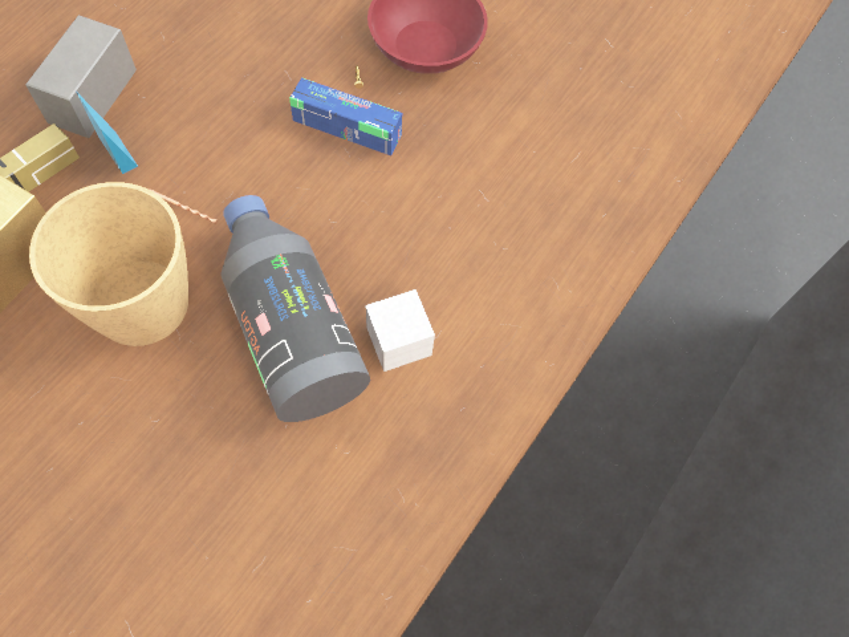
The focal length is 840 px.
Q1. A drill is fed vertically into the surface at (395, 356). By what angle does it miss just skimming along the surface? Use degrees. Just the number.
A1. 0

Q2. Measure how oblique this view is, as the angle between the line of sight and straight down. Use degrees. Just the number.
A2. 25

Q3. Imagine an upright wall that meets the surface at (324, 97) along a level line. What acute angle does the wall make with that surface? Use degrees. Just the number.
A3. 90

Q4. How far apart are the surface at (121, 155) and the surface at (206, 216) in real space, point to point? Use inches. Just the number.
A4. 3

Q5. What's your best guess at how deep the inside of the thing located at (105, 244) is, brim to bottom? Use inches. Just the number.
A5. 3

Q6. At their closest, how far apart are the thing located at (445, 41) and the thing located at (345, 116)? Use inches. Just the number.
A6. 2

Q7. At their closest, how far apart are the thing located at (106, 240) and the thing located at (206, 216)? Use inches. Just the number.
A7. 2

